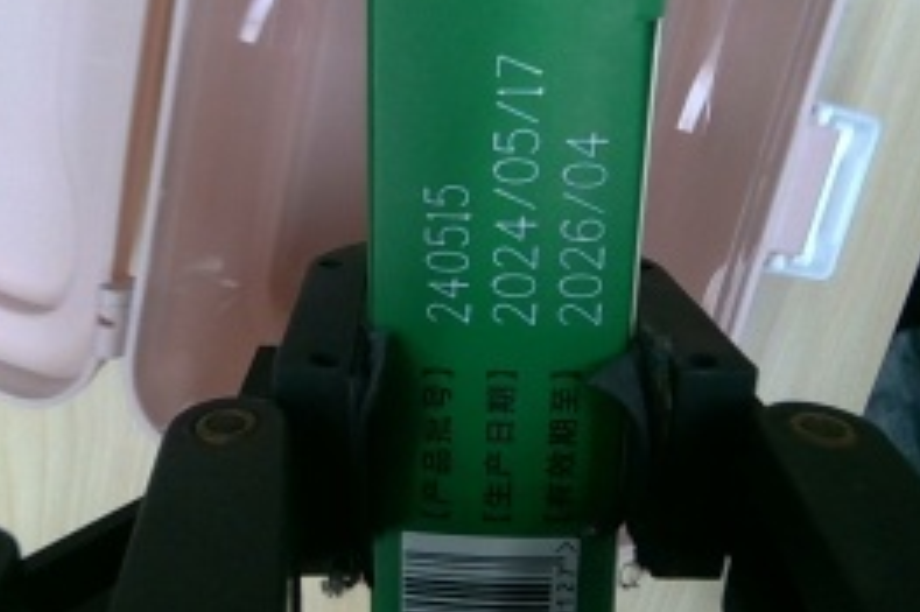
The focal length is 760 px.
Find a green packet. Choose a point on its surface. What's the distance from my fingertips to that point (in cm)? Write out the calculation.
Where the fingertips would meet: at (481, 312), depth ≈ 11.2 cm
Green packet: at (512, 33), depth ≈ 7.6 cm
Forward = object depth - fingertip depth = 7.6 - 11.2 = -3.6 cm
Right of the fingertips ≈ 0.0 cm
Down from the fingertips ≈ -3.0 cm
Total distance = sqrt(forward^2 + right^2 + down^2) = sqrt((-3.6)^2 + 0.0^2 + (-3.0)^2) = 4.7 cm
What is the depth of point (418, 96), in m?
0.079
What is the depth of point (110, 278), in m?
0.207
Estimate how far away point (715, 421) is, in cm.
7.8
